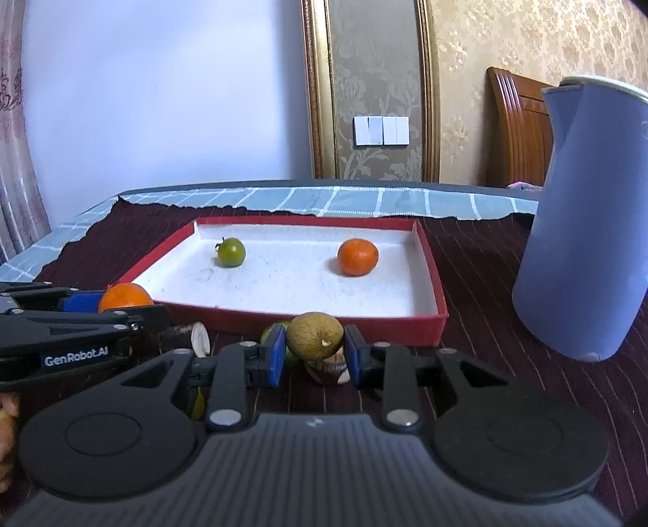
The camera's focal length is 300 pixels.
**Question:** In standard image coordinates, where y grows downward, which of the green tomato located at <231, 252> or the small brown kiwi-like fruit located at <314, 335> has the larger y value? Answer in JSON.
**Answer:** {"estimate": "the small brown kiwi-like fruit"}

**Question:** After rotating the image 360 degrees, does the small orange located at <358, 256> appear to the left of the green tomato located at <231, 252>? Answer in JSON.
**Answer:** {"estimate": "no"}

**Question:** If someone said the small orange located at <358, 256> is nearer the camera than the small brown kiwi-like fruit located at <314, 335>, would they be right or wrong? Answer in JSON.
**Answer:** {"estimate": "wrong"}

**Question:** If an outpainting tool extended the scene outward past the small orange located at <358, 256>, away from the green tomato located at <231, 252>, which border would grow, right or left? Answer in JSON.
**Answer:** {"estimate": "right"}

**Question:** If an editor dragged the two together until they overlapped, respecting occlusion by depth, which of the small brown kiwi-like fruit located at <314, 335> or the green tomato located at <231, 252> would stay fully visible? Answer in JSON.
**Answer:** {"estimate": "the small brown kiwi-like fruit"}

